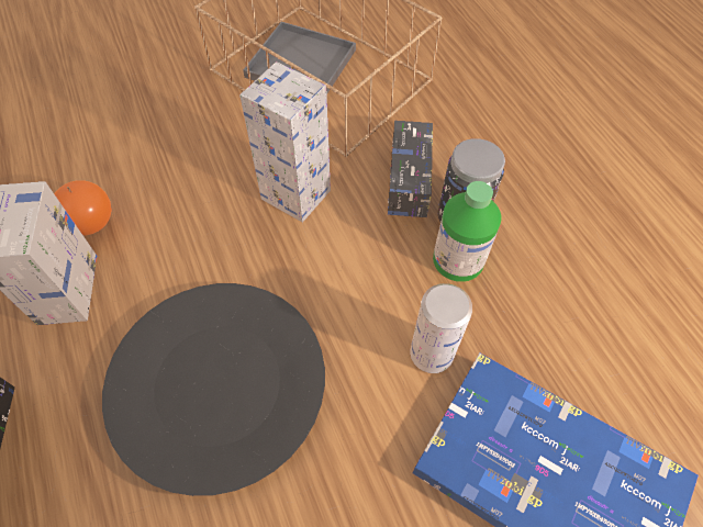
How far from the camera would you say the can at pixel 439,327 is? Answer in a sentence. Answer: That's 0.588 m.
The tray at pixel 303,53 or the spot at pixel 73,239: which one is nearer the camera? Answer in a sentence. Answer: The spot at pixel 73,239 is nearer.
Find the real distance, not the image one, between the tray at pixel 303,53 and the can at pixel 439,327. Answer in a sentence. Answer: That's roughly 0.616 m.
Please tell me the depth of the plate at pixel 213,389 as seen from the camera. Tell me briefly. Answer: Close to 0.682 m.
